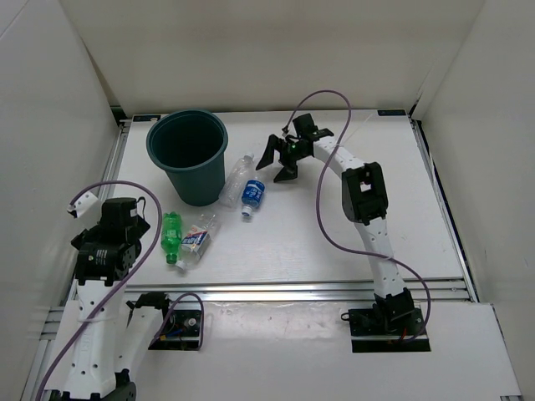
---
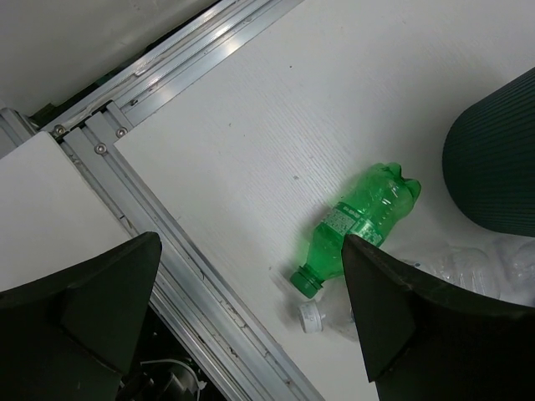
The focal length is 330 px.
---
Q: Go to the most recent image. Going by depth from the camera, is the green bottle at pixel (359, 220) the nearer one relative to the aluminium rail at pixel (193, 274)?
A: Yes.
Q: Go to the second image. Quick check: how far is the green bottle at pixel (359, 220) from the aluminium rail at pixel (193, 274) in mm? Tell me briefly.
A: Close to 186 millimetres.
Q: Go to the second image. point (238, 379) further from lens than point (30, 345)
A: Yes.
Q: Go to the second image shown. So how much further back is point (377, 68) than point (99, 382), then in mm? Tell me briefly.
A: 286 millimetres behind.
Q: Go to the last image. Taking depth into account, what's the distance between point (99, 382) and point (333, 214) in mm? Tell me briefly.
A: Straight line: 263 millimetres.
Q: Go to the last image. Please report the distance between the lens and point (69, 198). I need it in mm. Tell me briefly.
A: Close to 340 millimetres.
